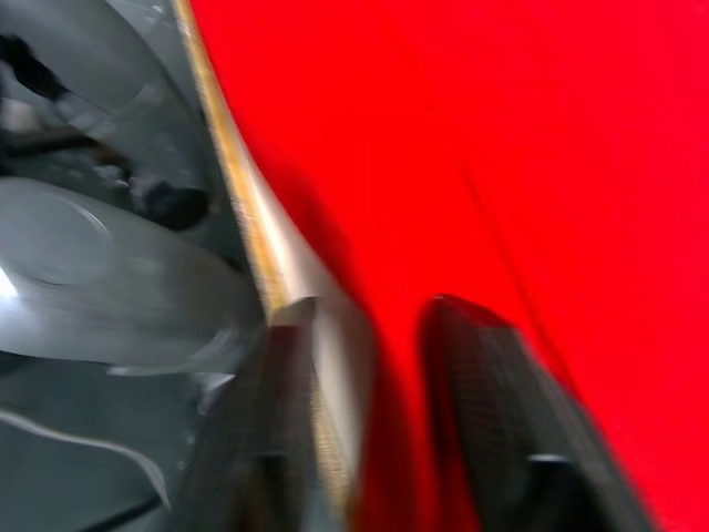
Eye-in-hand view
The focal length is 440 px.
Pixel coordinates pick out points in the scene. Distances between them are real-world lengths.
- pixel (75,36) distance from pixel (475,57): 0.365m
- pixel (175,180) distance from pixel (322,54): 0.543m
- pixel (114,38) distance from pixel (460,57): 0.361m
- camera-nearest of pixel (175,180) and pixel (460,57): pixel (460,57)
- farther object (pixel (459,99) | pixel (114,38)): pixel (114,38)
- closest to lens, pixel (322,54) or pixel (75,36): pixel (322,54)
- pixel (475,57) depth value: 0.145m
